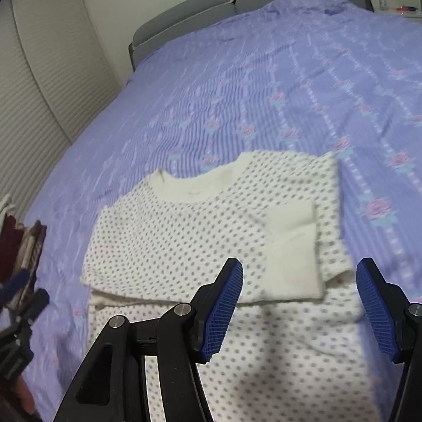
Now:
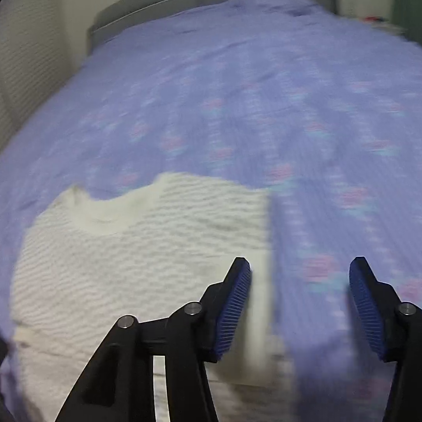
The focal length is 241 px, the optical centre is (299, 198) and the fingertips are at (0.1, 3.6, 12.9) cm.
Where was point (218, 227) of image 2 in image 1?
[299, 182]
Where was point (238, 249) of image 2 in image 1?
[315, 196]
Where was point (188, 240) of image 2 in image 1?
[273, 195]
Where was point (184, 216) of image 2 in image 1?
[268, 179]
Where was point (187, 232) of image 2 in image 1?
[272, 189]
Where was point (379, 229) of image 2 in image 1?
[421, 181]
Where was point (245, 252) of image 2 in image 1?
[321, 197]
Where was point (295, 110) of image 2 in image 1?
[348, 97]
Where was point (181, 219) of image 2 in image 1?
[266, 181]
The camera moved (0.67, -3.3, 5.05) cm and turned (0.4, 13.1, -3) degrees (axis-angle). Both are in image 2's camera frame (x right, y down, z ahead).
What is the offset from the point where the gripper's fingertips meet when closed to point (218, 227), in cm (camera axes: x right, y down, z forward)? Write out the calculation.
Match in image 1: (299, 182)
Lens distortion: small
Without the rotation = (299, 182) rotated by (-0.4, -13.1, 3) degrees = (244, 182)
Shift in y = 182 - 227 = -45 px
Pixels from centre = 182 - 198 = -16 px
Depth = (focal length * move down - pixels from centre * move ahead) / shift = (241 * (-3.3) - (-16) * 5.05) / (-45) = (-795.3 - (-80.8)) / (-45) = -714.5 / (-45) = 15.9 cm
Right of the camera ~ -5.6 cm
Down from the camera ~ 2.0 cm
Offset = (right, down, depth) - fingertips = (-5.6, 2.0, 15.9) - (0.1, 3.6, 12.9) = (-5.7, -1.6, 3.0) cm
Between the fingers? no
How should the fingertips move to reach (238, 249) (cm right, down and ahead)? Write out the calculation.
Match in image 1: (315, 196)
Lens distortion: small
Without the rotation = (315, 196) rotated by (-0.4, -13.1, 3) degrees = (260, 197)
Shift in y = 197 - 249 = -52 px
Pixels from centre = 197 - 198 = -1 px
Depth = (focal length * move down - pixels from centre * move ahead) / shift = (241 * (-3.3) - (-1) * 5.05) / (-52) = (-795.3 - (-5.05)) / (-52) = -790.25 / (-52) = 15.2 cm
Right of the camera ~ -4.0 cm
Down from the camera ~ 3.4 cm
Offset = (right, down, depth) - fingertips = (-4.0, 3.4, 15.2) - (0.1, 3.6, 12.9) = (-4.1, -0.2, 2.3) cm
Between the fingers? no
